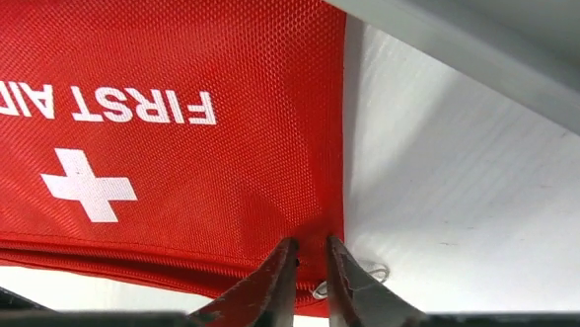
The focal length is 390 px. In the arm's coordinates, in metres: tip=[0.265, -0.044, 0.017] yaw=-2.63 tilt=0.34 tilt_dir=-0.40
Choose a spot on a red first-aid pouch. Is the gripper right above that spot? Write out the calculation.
Red first-aid pouch: at (172, 113)
Spot straight below the gripper: (312, 239)
Gap right in the image ~ -0.046 m
Gap up in the image ~ 0.051 m
Image right, in the arm's axes = (cos(yaw), sin(yaw)) = (cos(-2.63), sin(-2.63)) = (-0.872, -0.490)
Image up, in the arm's axes = (-sin(yaw), cos(yaw)) = (0.490, -0.872)
Move = gap right * image right + gap up * image up = -0.046 * (-0.872, -0.490) + 0.051 * (0.490, -0.872) = (0.065, -0.022) m
Goal = tip + move = (0.265, -0.044) + (0.065, -0.022) = (0.330, -0.066) m
Length of the move = sqrt(0.065**2 + (-0.022)**2) = 0.069 m
Lined up (within 0.02 m)? 0.069 >= 0.02, so no
